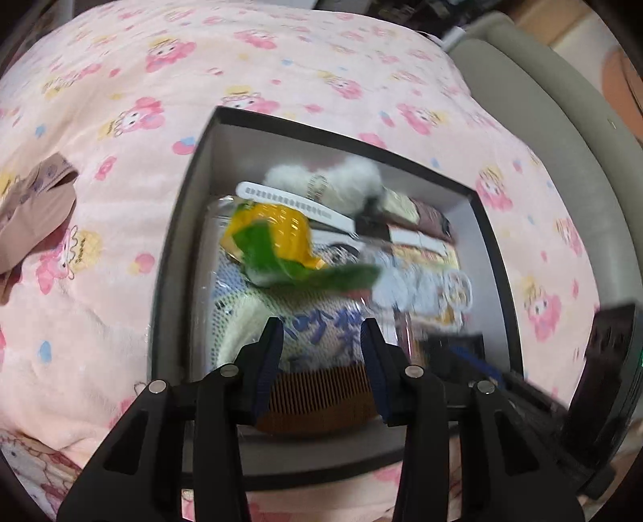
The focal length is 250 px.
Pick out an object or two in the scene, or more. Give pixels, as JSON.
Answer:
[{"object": "brown cloth", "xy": [34, 213]}]

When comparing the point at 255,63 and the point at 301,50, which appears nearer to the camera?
the point at 255,63

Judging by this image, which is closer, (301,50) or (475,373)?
(475,373)

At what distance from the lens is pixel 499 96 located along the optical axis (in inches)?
20.74

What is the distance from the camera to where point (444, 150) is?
344mm

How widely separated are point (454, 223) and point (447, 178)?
3.04 inches

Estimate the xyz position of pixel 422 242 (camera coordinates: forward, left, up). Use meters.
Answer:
(0.251, -0.112, 0.021)

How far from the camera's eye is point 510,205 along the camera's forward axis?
0.32m

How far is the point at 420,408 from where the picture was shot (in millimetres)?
58

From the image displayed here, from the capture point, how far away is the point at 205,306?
0.518 ft

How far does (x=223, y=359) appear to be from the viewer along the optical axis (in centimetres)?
14.7

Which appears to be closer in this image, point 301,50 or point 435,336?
point 435,336

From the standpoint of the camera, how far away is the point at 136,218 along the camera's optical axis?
182mm

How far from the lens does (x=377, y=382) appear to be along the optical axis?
8.2cm

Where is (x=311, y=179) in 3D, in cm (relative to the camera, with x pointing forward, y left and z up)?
(19.9, 0.7, 7.0)

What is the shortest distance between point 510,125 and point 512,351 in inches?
28.94

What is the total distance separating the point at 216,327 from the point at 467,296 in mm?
253

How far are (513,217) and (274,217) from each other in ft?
1.27
